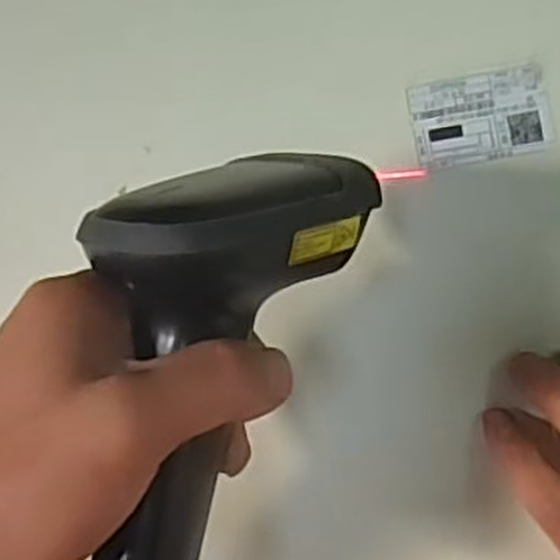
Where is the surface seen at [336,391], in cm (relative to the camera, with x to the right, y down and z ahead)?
(2.4, 4.8, 39.1)

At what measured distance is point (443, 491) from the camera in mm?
385

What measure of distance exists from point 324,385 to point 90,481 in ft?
0.564

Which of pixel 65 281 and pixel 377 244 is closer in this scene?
pixel 65 281

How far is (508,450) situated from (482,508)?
0.028 metres

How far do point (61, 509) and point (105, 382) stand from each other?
0.034m

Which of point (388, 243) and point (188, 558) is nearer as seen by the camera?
point (188, 558)

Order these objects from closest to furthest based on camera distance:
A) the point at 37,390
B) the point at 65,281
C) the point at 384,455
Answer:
the point at 37,390
the point at 65,281
the point at 384,455

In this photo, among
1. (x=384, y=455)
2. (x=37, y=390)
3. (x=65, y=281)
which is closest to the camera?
(x=37, y=390)

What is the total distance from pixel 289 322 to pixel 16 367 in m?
0.160

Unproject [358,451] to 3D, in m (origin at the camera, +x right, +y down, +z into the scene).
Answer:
(0.033, 0.073, 0.389)

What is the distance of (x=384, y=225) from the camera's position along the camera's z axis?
1.295ft

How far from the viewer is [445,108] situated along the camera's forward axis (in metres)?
0.396

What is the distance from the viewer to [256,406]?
26.3cm

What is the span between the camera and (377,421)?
390 mm

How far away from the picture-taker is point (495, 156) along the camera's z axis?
1.291ft

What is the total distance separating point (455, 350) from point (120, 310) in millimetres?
172

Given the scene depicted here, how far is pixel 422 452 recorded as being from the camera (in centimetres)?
38.8

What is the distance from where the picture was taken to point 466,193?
0.390m

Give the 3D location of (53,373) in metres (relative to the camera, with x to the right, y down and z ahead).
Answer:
(-0.062, 0.026, 0.245)

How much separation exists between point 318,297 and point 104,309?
14.1 cm

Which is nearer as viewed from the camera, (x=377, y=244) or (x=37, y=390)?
(x=37, y=390)

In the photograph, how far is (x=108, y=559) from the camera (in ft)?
0.893
